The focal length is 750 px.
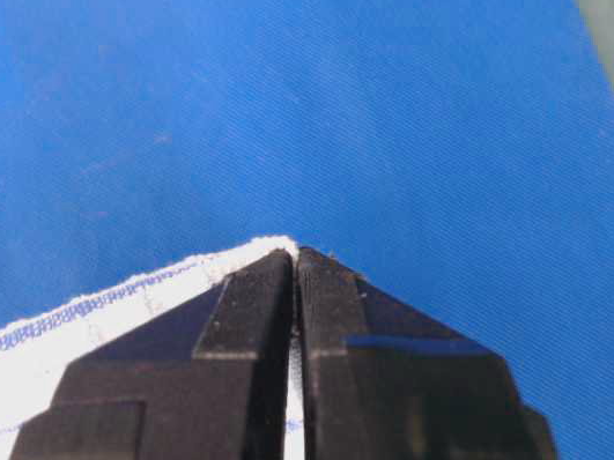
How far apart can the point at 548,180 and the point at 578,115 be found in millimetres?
31

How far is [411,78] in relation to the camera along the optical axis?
11.33 inches

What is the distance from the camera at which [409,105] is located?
0.934 ft

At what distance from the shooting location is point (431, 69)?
0.950 ft

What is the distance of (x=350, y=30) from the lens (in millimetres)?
291

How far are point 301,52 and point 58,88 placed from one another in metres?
0.091

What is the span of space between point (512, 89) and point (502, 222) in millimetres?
54

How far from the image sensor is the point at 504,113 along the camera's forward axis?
0.943 feet

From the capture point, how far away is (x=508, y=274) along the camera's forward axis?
0.270m

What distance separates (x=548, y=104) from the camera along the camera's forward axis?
290 mm

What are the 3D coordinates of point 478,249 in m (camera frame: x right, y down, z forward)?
(0.062, 0.007, 0.271)

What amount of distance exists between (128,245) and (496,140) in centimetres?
14.1

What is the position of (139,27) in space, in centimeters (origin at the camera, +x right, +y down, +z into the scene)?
(-6.3, -7.6, 28.3)

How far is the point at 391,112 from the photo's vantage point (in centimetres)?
28.3

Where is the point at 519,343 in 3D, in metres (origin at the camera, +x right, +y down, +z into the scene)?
(0.074, 0.040, 0.264)

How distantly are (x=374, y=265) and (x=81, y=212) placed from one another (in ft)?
0.342

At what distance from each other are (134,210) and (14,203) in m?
0.041

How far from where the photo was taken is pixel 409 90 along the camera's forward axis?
0.286m
